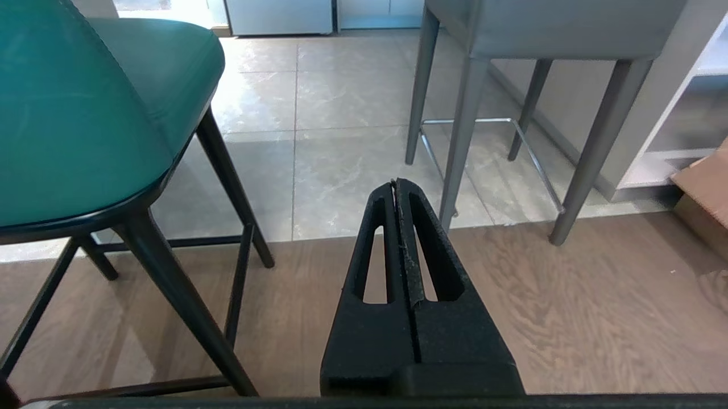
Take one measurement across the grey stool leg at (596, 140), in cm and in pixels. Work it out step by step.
Actual size ≈ 52.5 cm
Edges: (549, 239), (635, 60)
Apparent size = √((635 − 549)² + (239 − 60)²) = 199 px
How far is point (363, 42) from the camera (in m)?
2.319
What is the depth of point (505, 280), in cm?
99.3
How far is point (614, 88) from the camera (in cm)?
79.5
